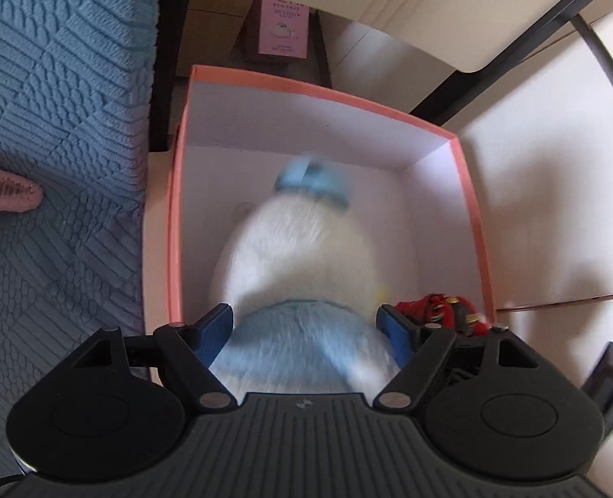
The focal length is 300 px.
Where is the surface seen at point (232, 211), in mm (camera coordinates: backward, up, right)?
(-277, 35, -68)

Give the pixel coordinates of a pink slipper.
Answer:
(5, 188)

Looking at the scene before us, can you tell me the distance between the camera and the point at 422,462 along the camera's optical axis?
4.3 centimetres

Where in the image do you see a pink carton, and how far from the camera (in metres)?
(283, 27), 0.727 metres

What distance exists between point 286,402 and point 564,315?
386 mm

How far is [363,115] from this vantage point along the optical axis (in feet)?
0.891

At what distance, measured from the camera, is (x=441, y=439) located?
0.156 feet

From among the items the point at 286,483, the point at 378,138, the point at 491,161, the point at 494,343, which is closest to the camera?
the point at 286,483

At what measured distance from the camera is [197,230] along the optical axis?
0.261 m

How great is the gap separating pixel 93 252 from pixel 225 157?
0.526ft

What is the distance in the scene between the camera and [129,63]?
128 mm

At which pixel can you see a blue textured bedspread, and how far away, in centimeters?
(62,145), 18.1 centimeters

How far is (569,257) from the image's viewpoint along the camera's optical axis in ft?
0.896

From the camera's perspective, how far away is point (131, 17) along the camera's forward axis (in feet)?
0.326

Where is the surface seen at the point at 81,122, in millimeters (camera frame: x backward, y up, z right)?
(-162, 89, -159)

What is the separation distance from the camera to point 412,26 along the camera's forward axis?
0.205m

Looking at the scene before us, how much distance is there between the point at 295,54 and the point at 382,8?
0.720 metres

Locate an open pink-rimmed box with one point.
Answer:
(317, 89)

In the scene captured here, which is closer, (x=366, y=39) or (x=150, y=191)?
(x=150, y=191)

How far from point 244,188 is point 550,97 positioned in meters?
0.423

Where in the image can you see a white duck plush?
(301, 251)
